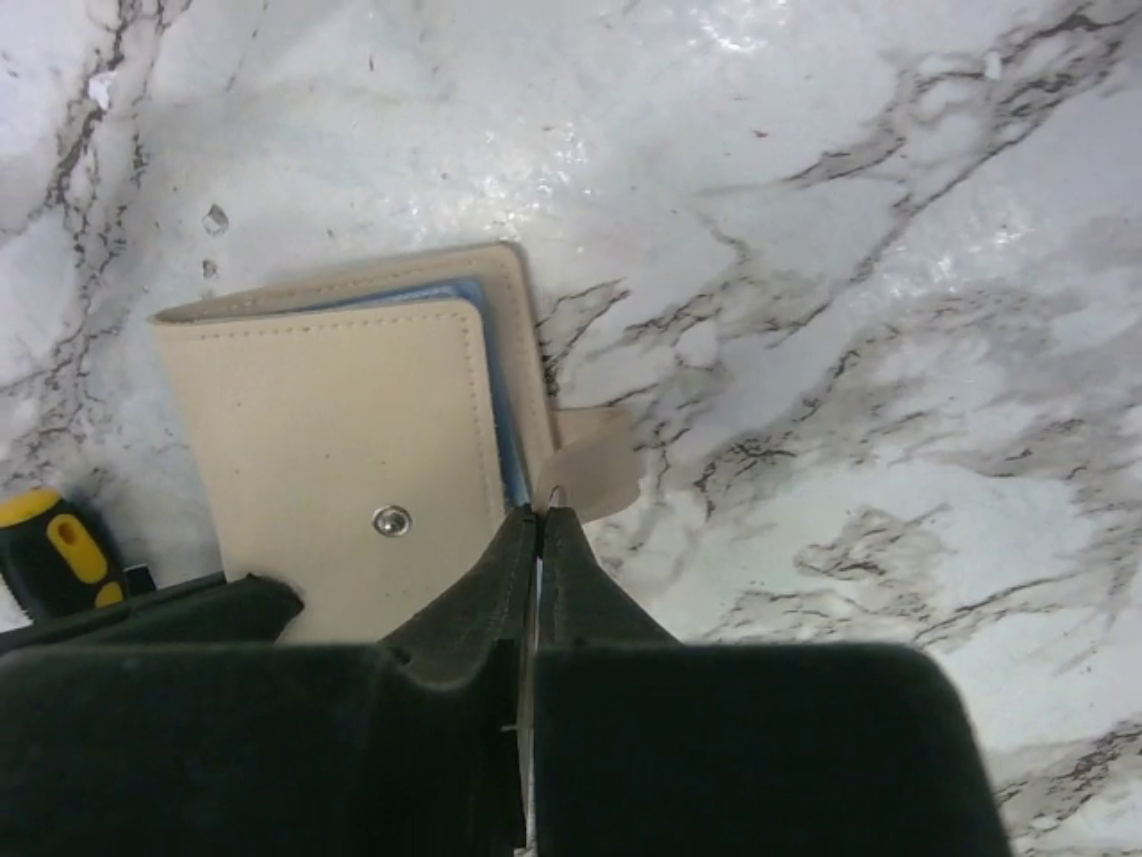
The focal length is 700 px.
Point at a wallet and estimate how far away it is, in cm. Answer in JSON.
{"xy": [370, 420], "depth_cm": 15.2}
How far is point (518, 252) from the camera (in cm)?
15.6
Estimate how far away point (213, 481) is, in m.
0.159
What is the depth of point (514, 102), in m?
0.144
